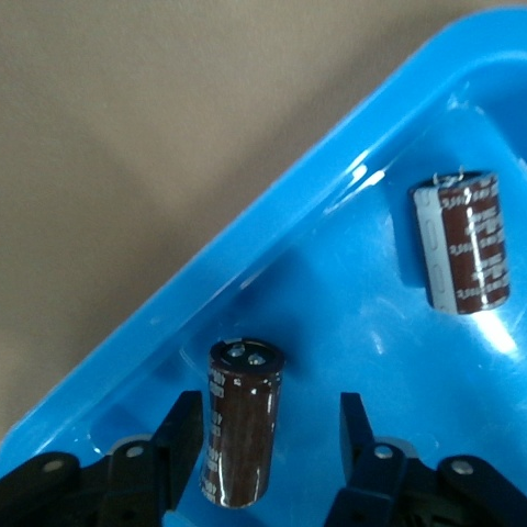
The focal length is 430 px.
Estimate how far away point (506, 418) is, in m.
0.195
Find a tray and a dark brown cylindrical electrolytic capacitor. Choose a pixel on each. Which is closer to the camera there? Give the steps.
Tray: pixel (526, 384), depth ≈ 19.1 cm
Dark brown cylindrical electrolytic capacitor: pixel (245, 367), depth ≈ 15.4 cm
Comparison: 15.4 < 19.1
Answer: dark brown cylindrical electrolytic capacitor
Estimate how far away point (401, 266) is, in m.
0.171
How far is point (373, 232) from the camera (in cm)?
16.6
